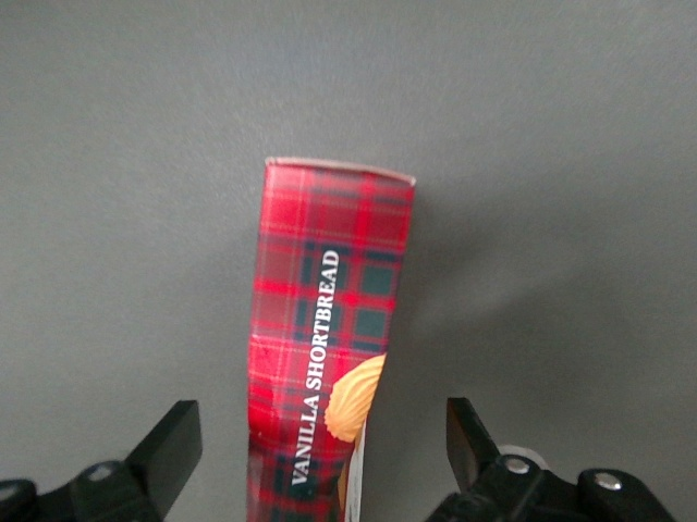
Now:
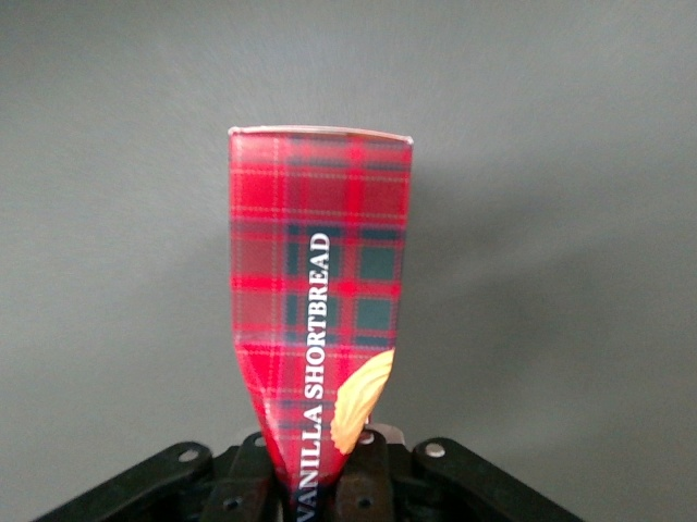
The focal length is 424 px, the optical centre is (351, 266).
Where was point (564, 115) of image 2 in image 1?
[575, 66]
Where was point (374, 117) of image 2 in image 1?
[327, 77]
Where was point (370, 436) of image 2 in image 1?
on the gripper
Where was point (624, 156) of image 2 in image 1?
[656, 117]
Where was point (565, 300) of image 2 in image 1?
[585, 309]
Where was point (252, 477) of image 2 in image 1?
on the gripper
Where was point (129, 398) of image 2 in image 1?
[29, 449]
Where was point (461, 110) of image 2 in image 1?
[440, 63]
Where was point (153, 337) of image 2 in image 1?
[57, 369]
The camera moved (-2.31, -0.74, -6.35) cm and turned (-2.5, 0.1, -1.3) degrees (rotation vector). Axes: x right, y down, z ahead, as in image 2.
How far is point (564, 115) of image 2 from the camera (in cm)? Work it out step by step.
Match in image 1: (575, 66)
Lens distortion: small
With the camera's turn undone = (575, 66) rotated by (2.5, -0.1, 1.3) degrees = (584, 48)
Parallax in y = 48 − 115 = -67 px
Pixels from centre = 48 − 266 = -218 px
Depth = (focal length × move down − pixels from centre × move ahead) ÷ parallax = (424 × (-0.74) − (-218) × (-6.35)) ÷ (-67) = (-313.76 − 1384.3) ÷ (-67) = -1698.06 ÷ (-67) = 25.3 cm
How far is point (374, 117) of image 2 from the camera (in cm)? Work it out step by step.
Match in image 1: (327, 77)
Lens distortion: small
With the camera's turn undone = (327, 77) rotated by (2.5, -0.1, 1.3) degrees = (330, 54)
Parallax in y = 54 − 117 = -63 px
Pixels from centre = 54 − 266 = -212 px
Depth = (focal length × move down − pixels from centre × move ahead) ÷ parallax = (424 × (-0.74) − (-212) × (-6.35)) ÷ (-63) = (-313.76 − 1346.2) ÷ (-63) = -1659.96 ÷ (-63) = 26.3 cm
